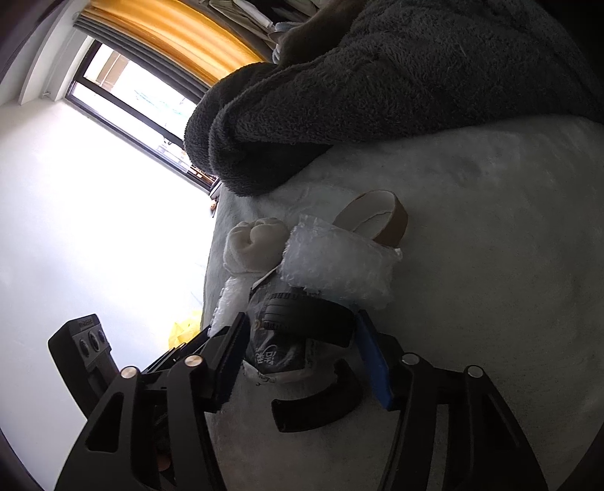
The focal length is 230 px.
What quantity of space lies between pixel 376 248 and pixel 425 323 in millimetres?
47

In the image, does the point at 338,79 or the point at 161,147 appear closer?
the point at 338,79

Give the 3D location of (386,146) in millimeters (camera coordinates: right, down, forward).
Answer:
(84, -107, 201)

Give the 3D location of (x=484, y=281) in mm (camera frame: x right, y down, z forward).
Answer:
(92, 14, 89)

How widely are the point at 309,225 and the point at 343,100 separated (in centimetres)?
13.6

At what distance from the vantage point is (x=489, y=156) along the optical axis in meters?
0.116

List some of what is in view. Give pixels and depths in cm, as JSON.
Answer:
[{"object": "black wrapper", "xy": [275, 340], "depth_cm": 11.9}]

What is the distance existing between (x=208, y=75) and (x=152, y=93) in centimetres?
74.9

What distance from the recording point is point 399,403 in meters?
0.059

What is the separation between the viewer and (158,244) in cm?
136.8

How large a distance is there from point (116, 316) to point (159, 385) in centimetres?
121.2

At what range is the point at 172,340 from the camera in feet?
3.271

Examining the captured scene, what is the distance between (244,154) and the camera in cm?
26.8

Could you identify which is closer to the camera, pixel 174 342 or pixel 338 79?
pixel 338 79

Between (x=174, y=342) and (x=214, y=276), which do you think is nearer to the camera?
(x=214, y=276)

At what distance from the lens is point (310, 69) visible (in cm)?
18.9

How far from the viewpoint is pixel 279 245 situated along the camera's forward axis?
0.655 feet

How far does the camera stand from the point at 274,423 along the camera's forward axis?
0.124m
